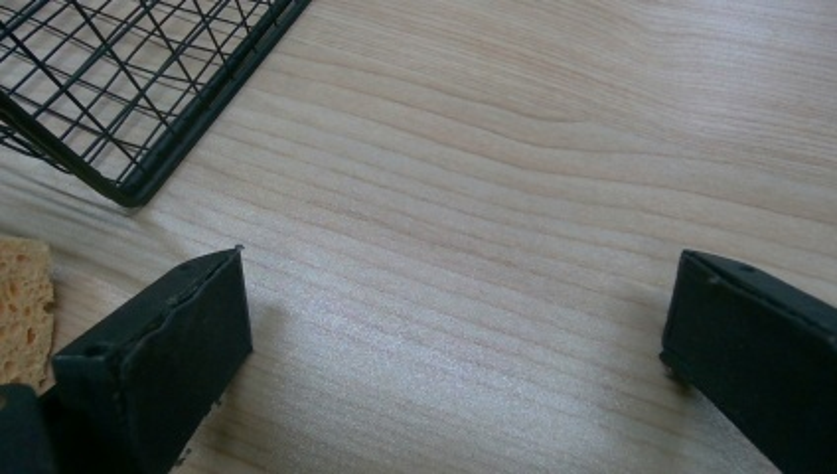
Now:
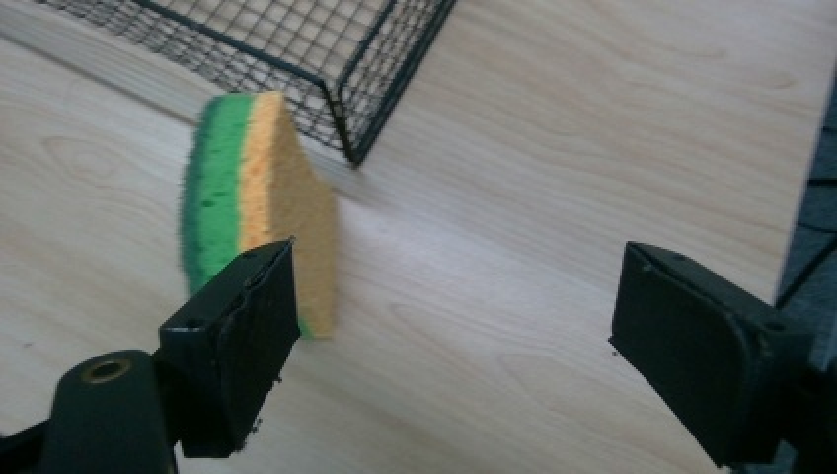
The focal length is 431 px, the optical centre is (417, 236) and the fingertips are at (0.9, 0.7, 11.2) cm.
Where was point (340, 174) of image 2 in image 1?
[102, 226]
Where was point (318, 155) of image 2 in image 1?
[61, 191]
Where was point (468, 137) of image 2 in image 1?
[372, 138]
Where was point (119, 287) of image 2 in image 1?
out of view
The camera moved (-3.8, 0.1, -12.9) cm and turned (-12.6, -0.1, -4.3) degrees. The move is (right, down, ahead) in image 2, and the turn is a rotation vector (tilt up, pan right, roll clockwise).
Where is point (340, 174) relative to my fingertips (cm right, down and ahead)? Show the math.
In image 1: (102, 226)
Lens distortion: small
Corrected for the turn = (102, 226) rotated by (12.6, 0.1, 4.3) degrees = (97, 104)
Parallax in x = 97 - 340 = -243 px
Pixels from centre = 97 - 417 = -320 px
Depth = (focal length * move right - pixels from centre * move ahead) / parallax = (431 * (-3.8) - (-320) * (-12.9)) / (-243) = (-1637.8 - 4128) / (-243) = -5765.8 / (-243) = 23.7 cm
Right of the camera = (x - centre x) * depth / focal length = (340 - 417) * 23.7 / 431 = -4.2 cm
Down from the camera = (y - centre y) * depth / focal length = (174 - 236) * 23.7 / 431 = -3.4 cm
Offset = (right, down, depth) - fingertips = (-4.2, -3.4, 23.7) - (0.9, 0.7, 11.2) = (-5.1, -4.1, 12.5) cm
Is that point where the fingertips would close? no
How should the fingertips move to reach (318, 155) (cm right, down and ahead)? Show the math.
In image 1: (61, 191)
Lens distortion: small
Corrected for the turn = (61, 191) rotated by (12.6, 0.1, 4.3) degrees = (50, 63)
Parallax in x = 50 - 318 = -268 px
Pixels from centre = 50 - 417 = -367 px
Depth = (focal length * move right - pixels from centre * move ahead) / parallax = (431 * (-3.8) - (-367) * (-12.9)) / (-268) = (-1637.8 - 4734.3) / (-268) = -6372.1 / (-268) = 23.8 cm
Right of the camera = (x - centre x) * depth / focal length = (318 - 417) * 23.8 / 431 = -5.5 cm
Down from the camera = (y - centre y) * depth / focal length = (155 - 236) * 23.8 / 431 = -4.5 cm
Offset = (right, down, depth) - fingertips = (-5.5, -4.5, 23.8) - (0.9, 0.7, 11.2) = (-6.4, -5.2, 12.6) cm
Is that point where the fingertips would close? no
